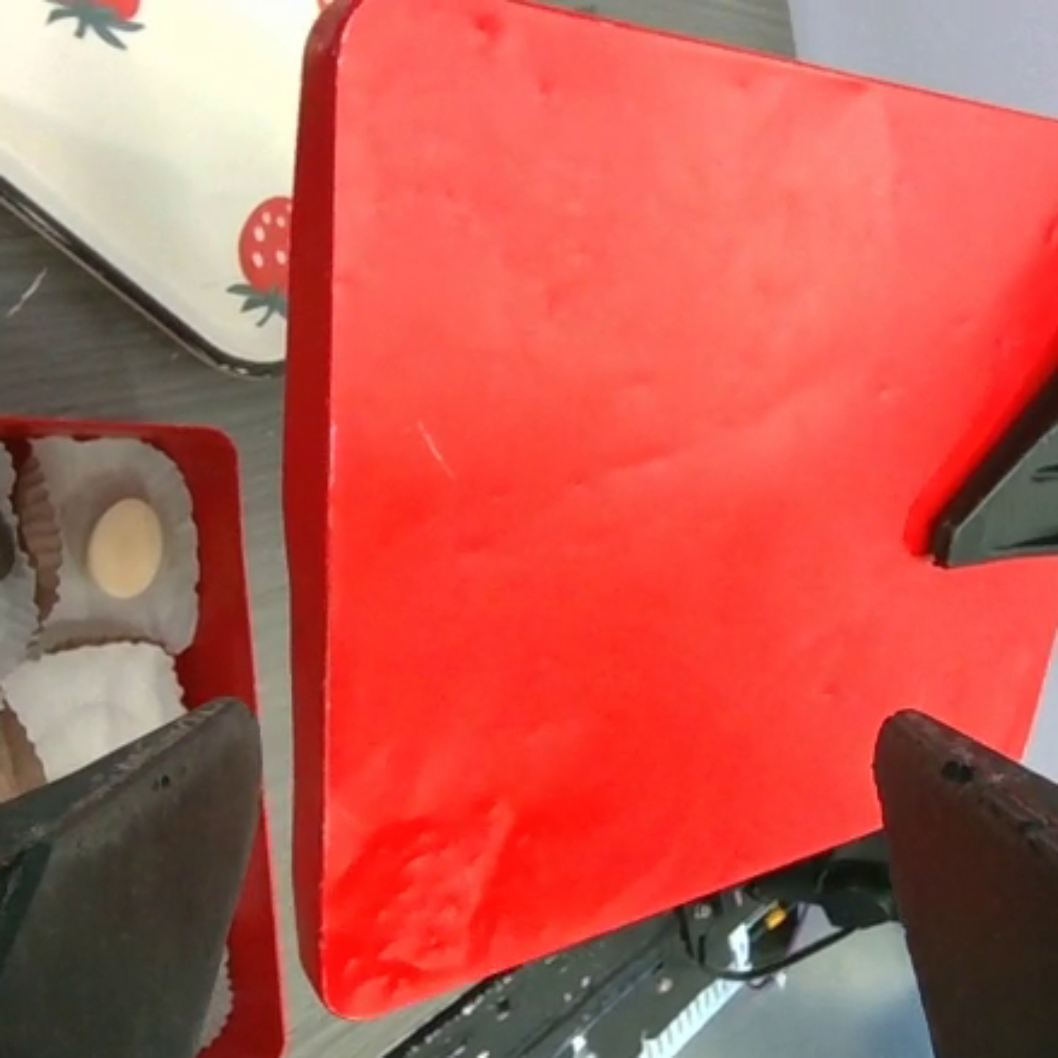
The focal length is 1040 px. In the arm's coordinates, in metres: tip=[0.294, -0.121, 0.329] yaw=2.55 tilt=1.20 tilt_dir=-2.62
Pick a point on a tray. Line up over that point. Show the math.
Tray: at (215, 668)
Spot straight below the gripper: (330, 709)
Gap right in the image ≈ 0.101 m, after correcting for the viewing angle (in raw pixels, the point is left of the landing spot)
Gap up in the image ≈ 0.016 m
Image right, in the arm's axes = (cos(yaw), sin(yaw)) = (cos(2.55), sin(2.55)) = (-0.830, 0.558)
Image up, in the arm's axes = (-sin(yaw), cos(yaw)) = (-0.558, -0.830)
Move = gap right * image right + gap up * image up = 0.101 * (-0.830, 0.558) + 0.016 * (-0.558, -0.830) = (-0.093, 0.043) m
New position = tip + move = (0.294, -0.121) + (-0.093, 0.043) = (0.201, -0.078) m
Length of the move = sqrt((-0.093)^2 + 0.043^2) = 0.102 m
Already lined up (within 0.02 m)? 0.102 >= 0.02, so no
